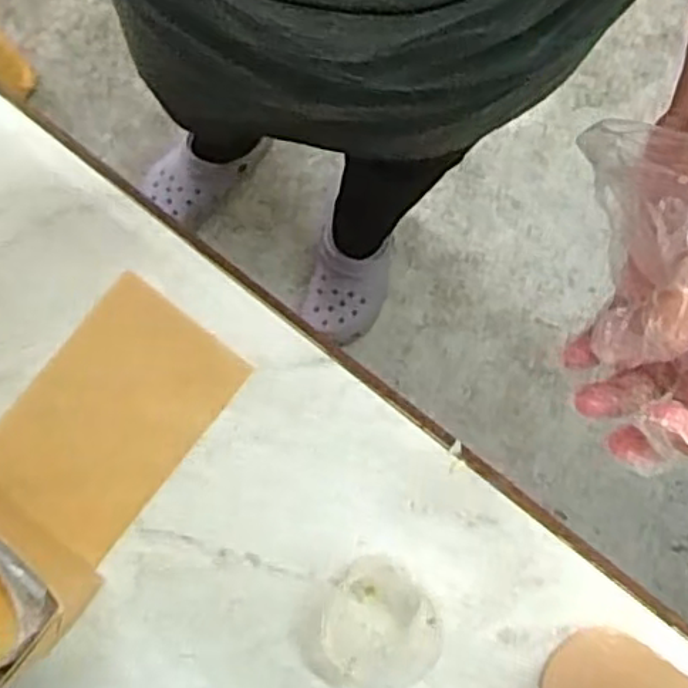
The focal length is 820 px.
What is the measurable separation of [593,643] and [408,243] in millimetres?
822

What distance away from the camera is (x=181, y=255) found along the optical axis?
1.593ft

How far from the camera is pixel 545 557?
0.465 m

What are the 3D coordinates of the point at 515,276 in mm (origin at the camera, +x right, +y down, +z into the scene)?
(251, -99, 1194)

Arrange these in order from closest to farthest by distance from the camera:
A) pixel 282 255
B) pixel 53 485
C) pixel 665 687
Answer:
pixel 665 687 < pixel 53 485 < pixel 282 255

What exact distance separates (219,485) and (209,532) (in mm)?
26

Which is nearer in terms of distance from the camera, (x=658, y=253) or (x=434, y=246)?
(x=658, y=253)

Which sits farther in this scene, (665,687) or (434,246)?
(434,246)

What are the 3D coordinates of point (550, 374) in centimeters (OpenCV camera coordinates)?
(29.7, 4.3, 117.7)

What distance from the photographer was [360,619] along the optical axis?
462mm

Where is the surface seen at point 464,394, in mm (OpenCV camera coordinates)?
(171, 71, 1171)

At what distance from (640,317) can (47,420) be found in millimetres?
337

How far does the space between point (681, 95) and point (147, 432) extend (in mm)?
330

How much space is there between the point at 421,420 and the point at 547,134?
33.08 inches

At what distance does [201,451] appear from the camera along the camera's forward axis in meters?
0.475

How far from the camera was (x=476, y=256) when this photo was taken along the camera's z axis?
1199mm

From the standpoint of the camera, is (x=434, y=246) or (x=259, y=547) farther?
(x=434, y=246)

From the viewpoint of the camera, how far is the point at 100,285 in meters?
0.484

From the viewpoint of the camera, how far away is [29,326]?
0.484 m

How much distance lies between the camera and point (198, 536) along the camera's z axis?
0.469 metres

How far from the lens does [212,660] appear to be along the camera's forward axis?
0.456 m

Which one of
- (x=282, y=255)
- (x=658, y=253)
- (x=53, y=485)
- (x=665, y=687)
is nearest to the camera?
(x=658, y=253)

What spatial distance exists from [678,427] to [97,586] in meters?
0.330
